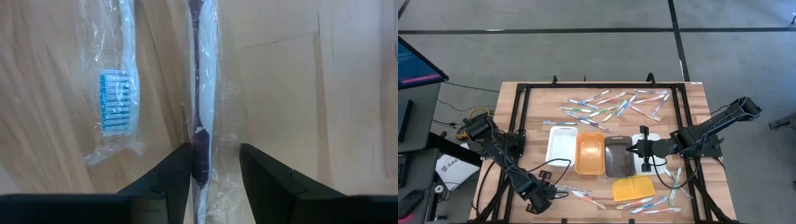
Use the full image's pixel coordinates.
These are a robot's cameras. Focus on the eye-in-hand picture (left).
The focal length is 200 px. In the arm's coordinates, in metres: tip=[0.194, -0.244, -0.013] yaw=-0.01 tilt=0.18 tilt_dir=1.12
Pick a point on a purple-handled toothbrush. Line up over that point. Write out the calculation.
Purple-handled toothbrush: at (200, 93)
Going straight down, the gripper lands at: (216, 143)
Offset right in the picture ≈ -0.009 m
Offset up in the picture ≈ 0.030 m
Picture right, in the arm's axes = (cos(yaw), sin(yaw)) = (cos(-0.01), sin(-0.01)) = (1.000, -0.010)
Picture up, in the arm's axes = (-sin(yaw), cos(yaw)) = (0.010, 1.000)
Move = offset right × picture right + offset up × picture up = -0.009 × (1.000, -0.010) + 0.030 × (0.010, 1.000) = (-0.009, 0.030) m
Goal = tip + move = (0.194, -0.244) + (-0.009, 0.030) = (0.185, -0.214) m
Length of the move = √((-0.009)² + 0.030²) = 0.031 m
Lined up to begin with (within 0.02 m)? 0.031 ≥ 0.02, so no
